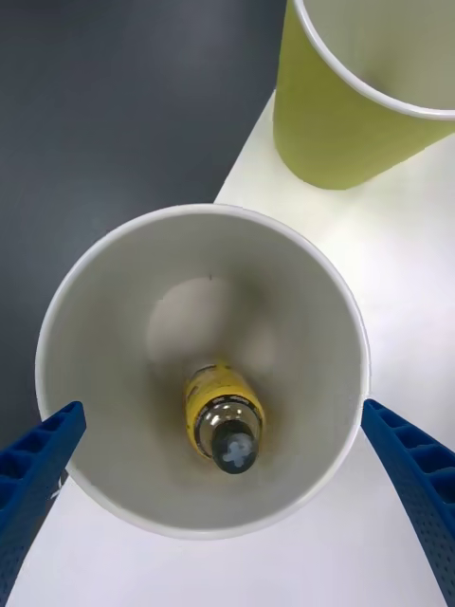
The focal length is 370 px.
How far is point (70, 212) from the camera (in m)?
0.458
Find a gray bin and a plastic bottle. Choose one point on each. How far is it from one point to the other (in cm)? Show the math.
Gray bin: at (95, 285), depth ~ 26.5 cm
Plastic bottle: at (227, 432), depth ~ 26.0 cm
Difference across the image ~ 13.9 cm
Depth difference = 26.5 - 26.0 = 0.5 cm
Straight-line distance = sqrt(difference across the image**2 + depth difference**2) = sqrt(13.9**2 + 0.5**2) = 13.9 cm
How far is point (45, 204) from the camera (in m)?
0.458
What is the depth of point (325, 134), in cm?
32.5
